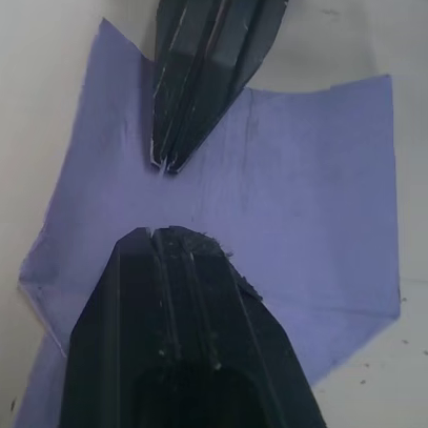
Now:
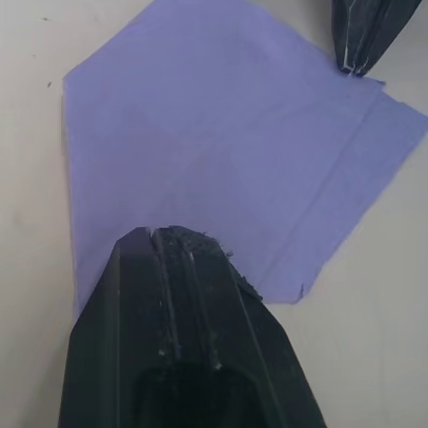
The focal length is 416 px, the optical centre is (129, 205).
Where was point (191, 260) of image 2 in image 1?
on the gripper
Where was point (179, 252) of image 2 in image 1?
on the gripper
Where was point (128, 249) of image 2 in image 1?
on the gripper
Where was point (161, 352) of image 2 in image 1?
on the gripper
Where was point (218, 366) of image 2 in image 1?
on the gripper
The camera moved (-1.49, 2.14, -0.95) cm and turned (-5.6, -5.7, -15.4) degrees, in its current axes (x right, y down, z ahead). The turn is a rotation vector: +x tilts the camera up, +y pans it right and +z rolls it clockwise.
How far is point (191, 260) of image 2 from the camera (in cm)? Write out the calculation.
In image 1: it moves with the camera, so can't triangulate
Estimated depth ≈ 7.0 cm
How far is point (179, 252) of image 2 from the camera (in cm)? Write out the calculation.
In image 1: it moves with the camera, so can't triangulate
Estimated depth ≈ 7.2 cm
